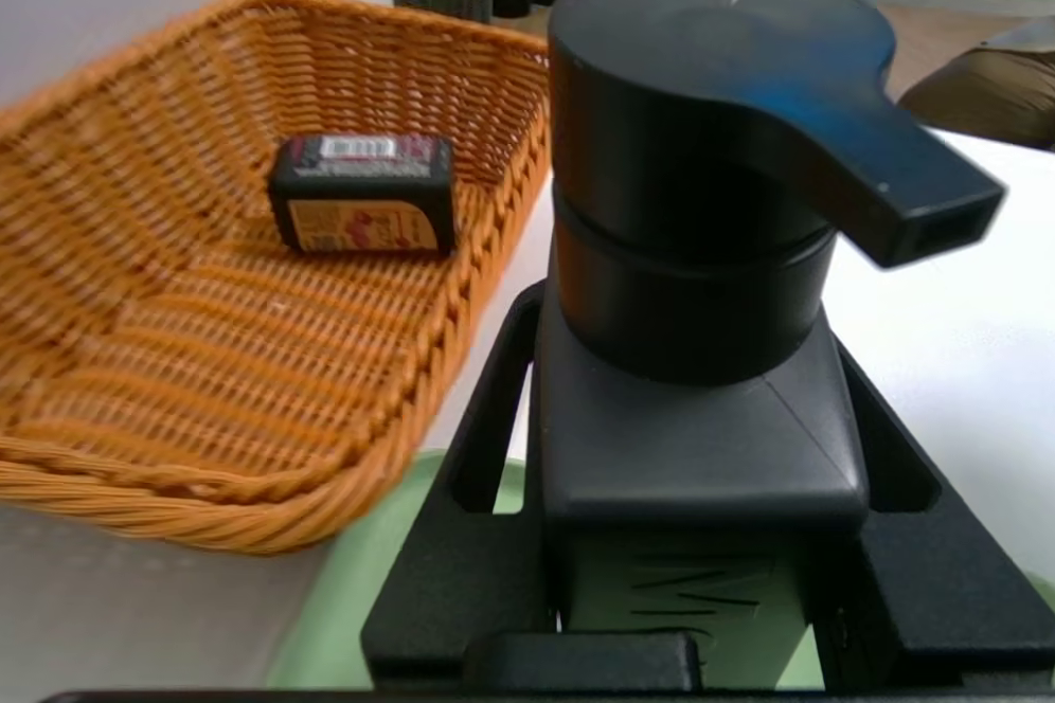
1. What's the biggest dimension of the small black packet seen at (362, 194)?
close to 7.9 centimeters
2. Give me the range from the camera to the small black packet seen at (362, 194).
About 30.4 centimeters.
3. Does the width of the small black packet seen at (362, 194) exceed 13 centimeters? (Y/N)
N.
